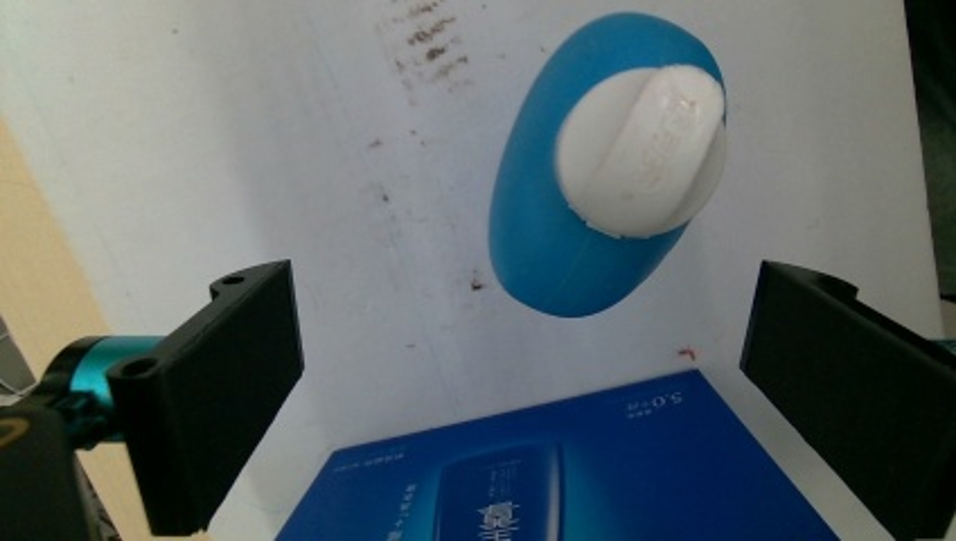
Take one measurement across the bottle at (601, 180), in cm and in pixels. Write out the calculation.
Actual size ≈ 8.0 cm
Edge pixels: (537, 309), (678, 27)
Apparent size = sqrt((678 - 537)^2 + (309 - 27)^2) = 315 px
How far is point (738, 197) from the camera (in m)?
0.284
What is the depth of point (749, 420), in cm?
31.1
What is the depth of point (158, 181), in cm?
30.6
